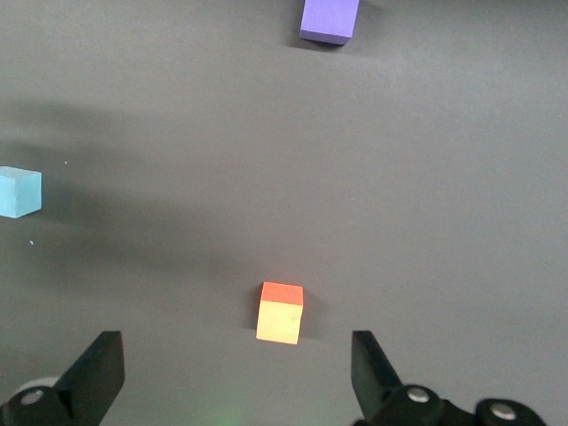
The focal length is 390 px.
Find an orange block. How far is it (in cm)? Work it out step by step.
Location: (283, 300)
Edges: (276, 342), (284, 284)
Apparent size = √((284 − 276)² + (342 − 284)²) = 59 px
Real size ≈ 8.5 cm
Distance = focal length × real size ÷ apparent size = 390 × 8.5 ÷ 59 = 56.2 cm
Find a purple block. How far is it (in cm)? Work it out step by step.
Location: (331, 3)
Edges: (304, 5), (356, 14)
Apparent size = √((356 − 304)² + (14 − 5)²) = 53 px
Real size ≈ 6.2 cm
Distance = focal length × real size ÷ apparent size = 390 × 6.2 ÷ 53 = 45.6 cm
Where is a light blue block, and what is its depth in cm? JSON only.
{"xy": [7, 190], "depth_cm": 55.0}
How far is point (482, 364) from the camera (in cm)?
60.4
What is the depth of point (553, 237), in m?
0.550
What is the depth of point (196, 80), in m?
0.542
